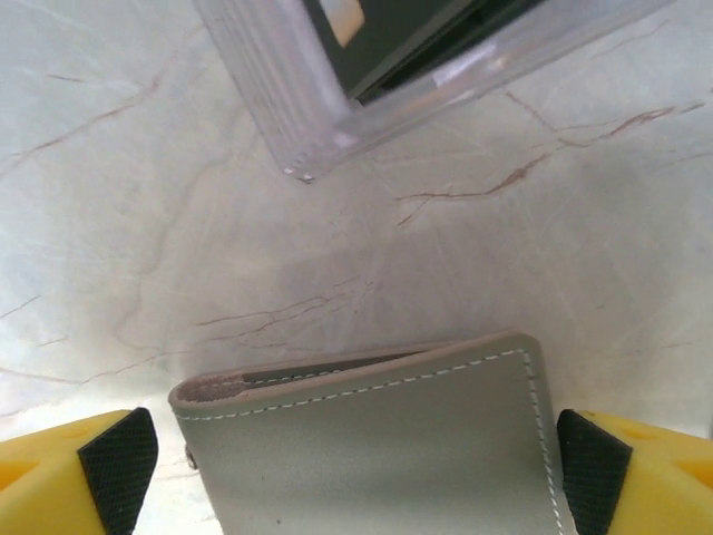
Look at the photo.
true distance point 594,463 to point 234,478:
0.07 m
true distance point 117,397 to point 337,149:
0.08 m
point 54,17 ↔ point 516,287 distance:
0.11 m
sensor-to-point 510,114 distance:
0.08 m
